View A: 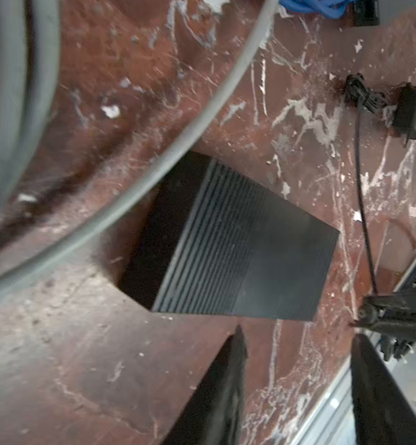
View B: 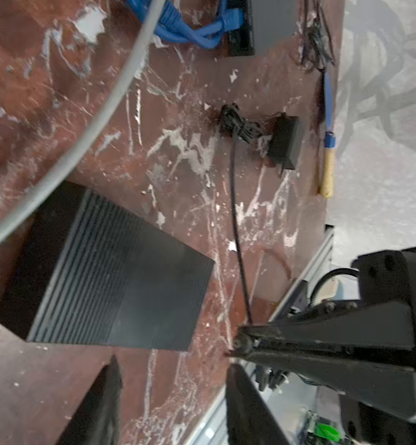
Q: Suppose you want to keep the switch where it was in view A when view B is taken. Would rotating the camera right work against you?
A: yes
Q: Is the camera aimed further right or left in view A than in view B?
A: left
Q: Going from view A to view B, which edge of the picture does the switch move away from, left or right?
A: right
